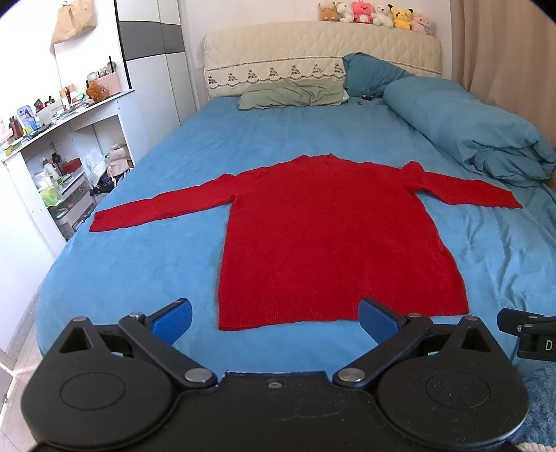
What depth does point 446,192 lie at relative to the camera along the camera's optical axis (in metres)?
0.560

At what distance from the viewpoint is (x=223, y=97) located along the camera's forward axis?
1590mm

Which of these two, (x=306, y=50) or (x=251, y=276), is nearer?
(x=251, y=276)

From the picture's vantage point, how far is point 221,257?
0.455 metres

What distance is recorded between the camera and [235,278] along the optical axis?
409 millimetres

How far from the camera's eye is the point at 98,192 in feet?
3.689

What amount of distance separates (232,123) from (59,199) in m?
0.928

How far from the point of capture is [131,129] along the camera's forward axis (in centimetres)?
102.2

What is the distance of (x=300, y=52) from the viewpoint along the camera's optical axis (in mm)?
1406

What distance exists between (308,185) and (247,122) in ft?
2.291

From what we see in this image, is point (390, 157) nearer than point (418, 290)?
No

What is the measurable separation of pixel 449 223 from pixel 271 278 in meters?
0.409

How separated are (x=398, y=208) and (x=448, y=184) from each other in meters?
0.232

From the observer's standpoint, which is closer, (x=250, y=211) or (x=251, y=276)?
(x=251, y=276)

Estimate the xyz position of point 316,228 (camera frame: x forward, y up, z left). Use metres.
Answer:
(0.485, 0.026, -0.073)

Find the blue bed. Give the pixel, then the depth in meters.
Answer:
(166, 264), 0.450 meters

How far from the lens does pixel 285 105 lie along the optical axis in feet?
4.348

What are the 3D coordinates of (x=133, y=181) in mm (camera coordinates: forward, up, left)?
(747, 200, 480)
